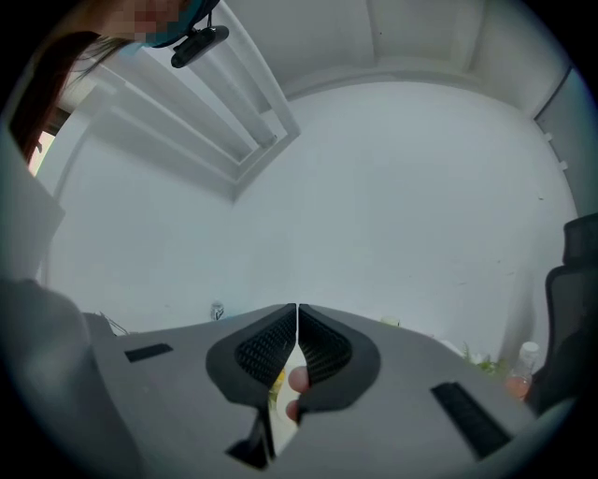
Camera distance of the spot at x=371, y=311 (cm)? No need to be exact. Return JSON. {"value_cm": 54}
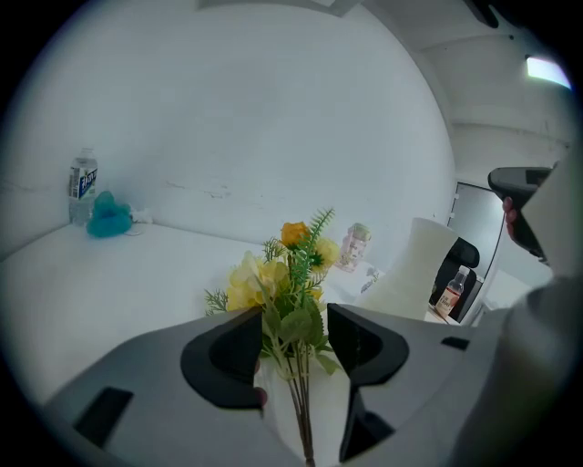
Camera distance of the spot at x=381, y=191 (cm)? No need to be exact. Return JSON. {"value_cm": 63}
